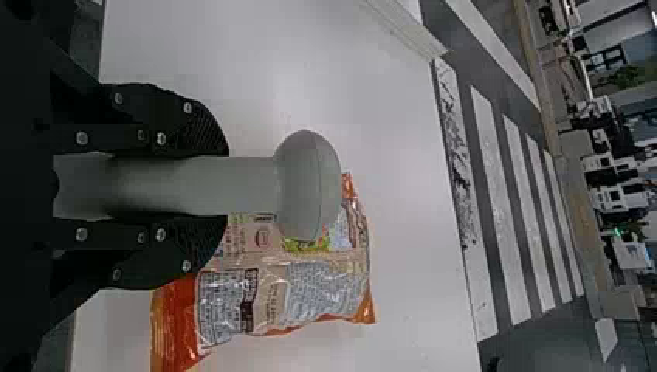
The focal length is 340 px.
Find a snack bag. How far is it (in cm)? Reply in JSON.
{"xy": [276, 282], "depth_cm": 25.5}
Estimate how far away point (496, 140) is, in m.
3.573
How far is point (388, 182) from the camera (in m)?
0.520
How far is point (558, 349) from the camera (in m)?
3.525
